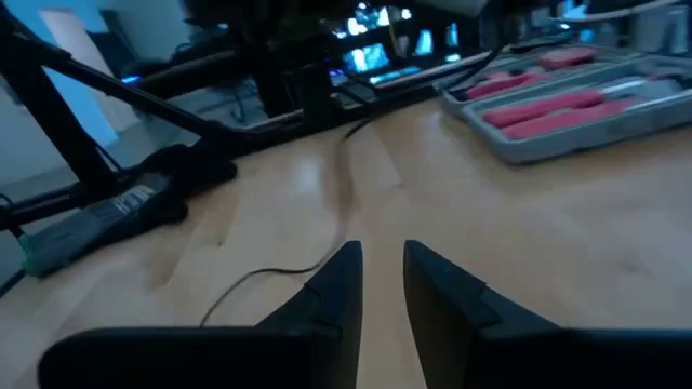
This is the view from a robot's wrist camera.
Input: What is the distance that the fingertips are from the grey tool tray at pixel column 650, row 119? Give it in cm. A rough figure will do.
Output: It's 29 cm.
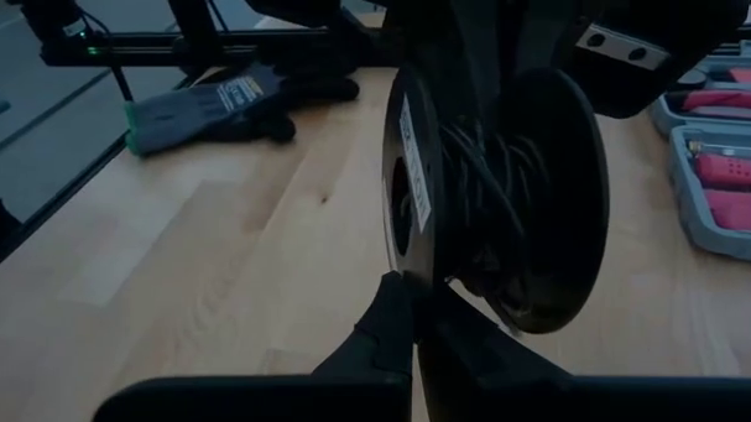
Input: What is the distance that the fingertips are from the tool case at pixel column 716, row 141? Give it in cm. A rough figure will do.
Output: It's 34 cm.
